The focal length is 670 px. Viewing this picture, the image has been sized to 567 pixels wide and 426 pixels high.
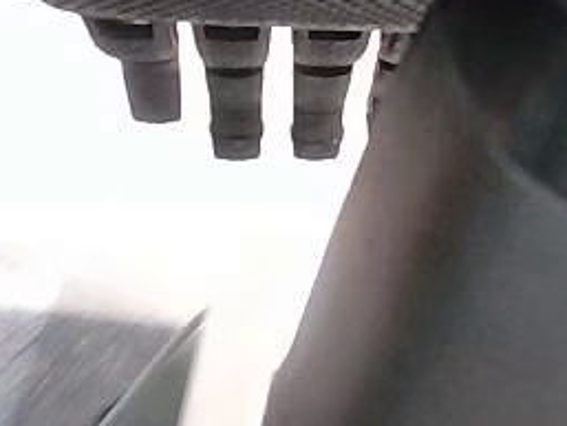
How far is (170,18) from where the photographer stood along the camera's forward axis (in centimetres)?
9.0

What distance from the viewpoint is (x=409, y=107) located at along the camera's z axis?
67 millimetres

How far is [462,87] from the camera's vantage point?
0.202ft

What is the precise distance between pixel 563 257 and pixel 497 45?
1.9cm

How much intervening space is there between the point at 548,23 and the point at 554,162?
0.012 m

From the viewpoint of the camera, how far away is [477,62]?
0.061m

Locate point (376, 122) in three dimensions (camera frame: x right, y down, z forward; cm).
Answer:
(1.0, -1.0, 7.3)

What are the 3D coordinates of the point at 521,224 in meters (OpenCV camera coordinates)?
(0.021, 0.001, 0.059)

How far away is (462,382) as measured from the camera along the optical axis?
0.215 ft

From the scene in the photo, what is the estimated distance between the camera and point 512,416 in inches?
2.56

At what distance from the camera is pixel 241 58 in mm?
127

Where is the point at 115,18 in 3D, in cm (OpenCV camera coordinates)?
(-2.5, -2.8, 9.7)

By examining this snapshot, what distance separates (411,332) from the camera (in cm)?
6.7

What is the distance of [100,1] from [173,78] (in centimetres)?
6.2

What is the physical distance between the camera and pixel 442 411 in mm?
67
